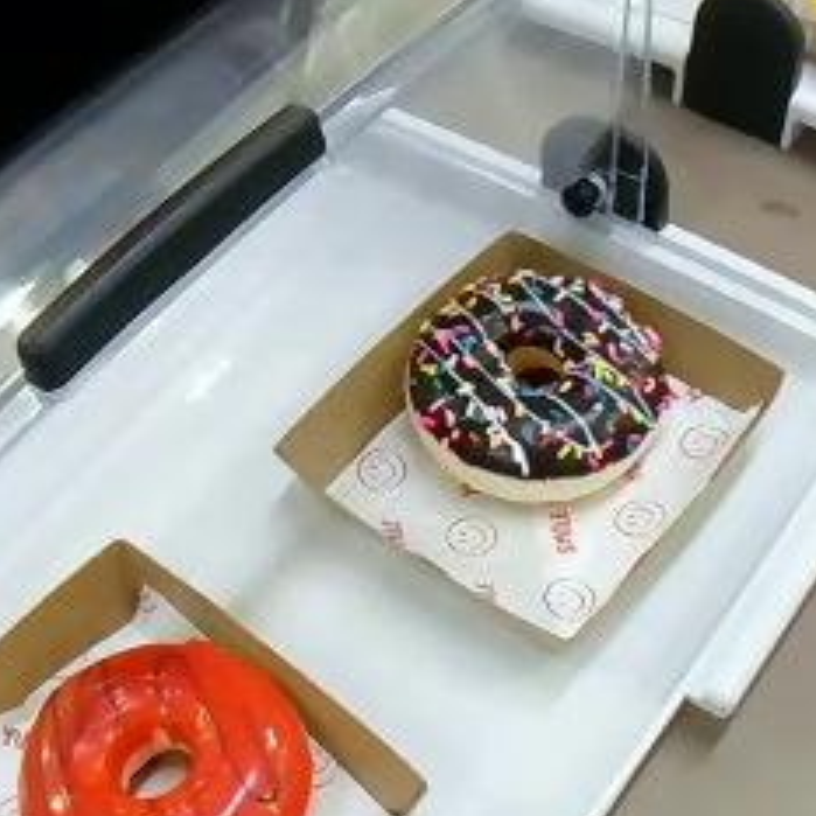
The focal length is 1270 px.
What gripper opening do I need for the sprinkled donut near (x=537, y=379)? Tell me briefly. -> About 9.0 cm across.
